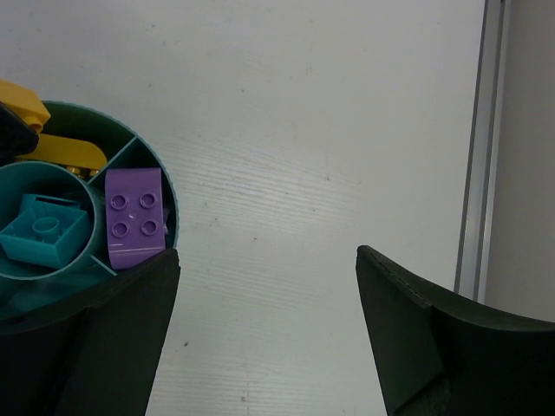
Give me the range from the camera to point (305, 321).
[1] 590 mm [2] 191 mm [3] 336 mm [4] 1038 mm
[3]
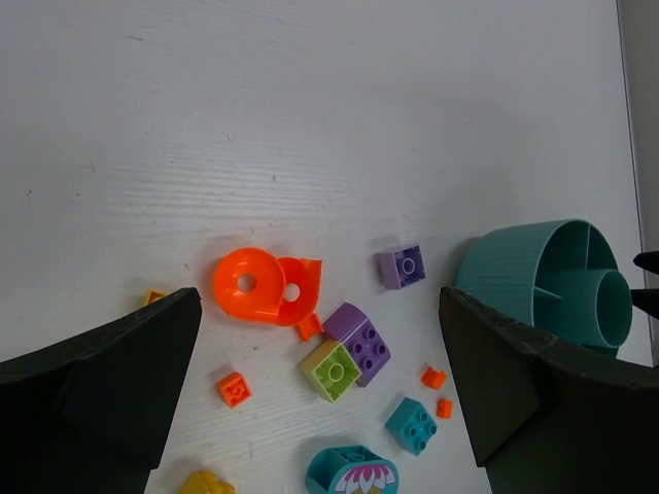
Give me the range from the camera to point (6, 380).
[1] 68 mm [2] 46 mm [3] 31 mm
[1]
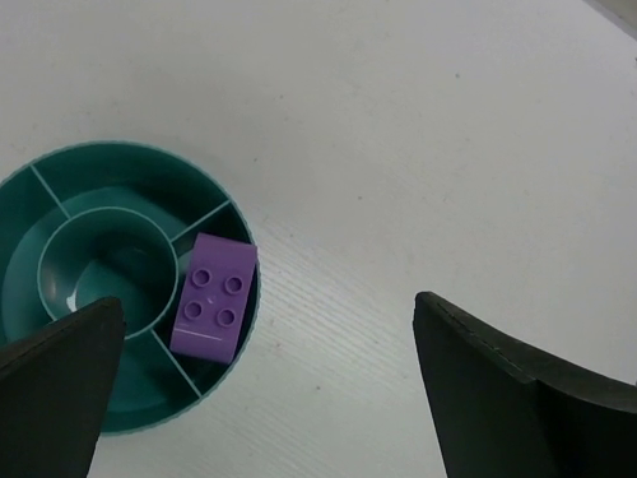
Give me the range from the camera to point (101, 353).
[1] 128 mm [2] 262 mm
[1]
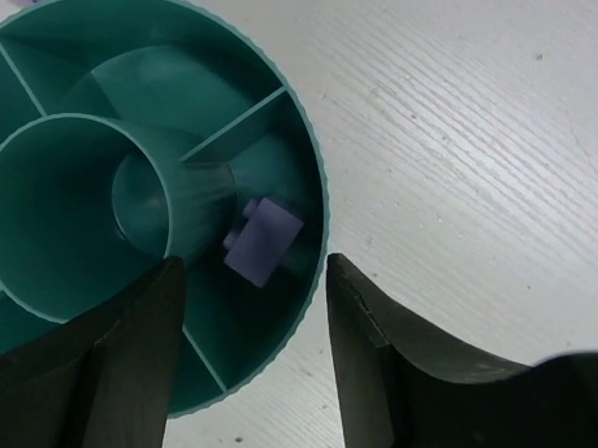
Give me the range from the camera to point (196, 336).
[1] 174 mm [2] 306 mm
[1]
